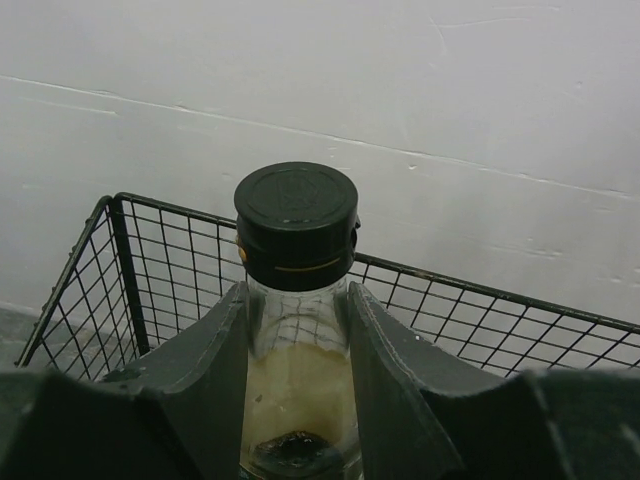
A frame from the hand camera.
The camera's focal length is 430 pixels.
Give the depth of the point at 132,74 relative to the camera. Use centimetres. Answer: 24.5
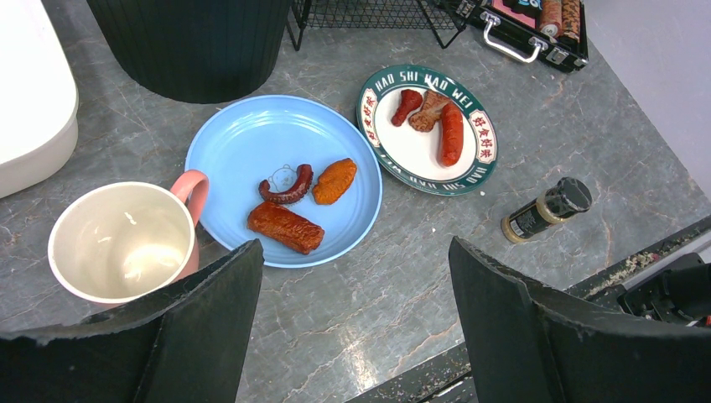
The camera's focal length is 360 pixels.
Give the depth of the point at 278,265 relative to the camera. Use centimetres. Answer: 32.8
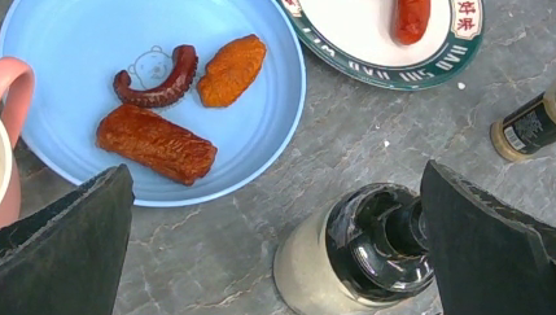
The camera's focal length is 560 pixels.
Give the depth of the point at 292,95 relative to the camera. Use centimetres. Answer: 39.3
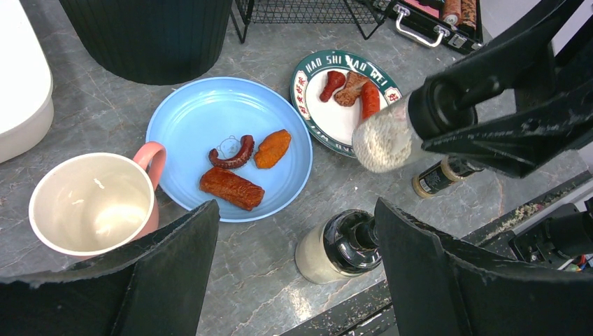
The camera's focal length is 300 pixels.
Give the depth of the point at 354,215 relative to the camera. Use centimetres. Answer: 28.2
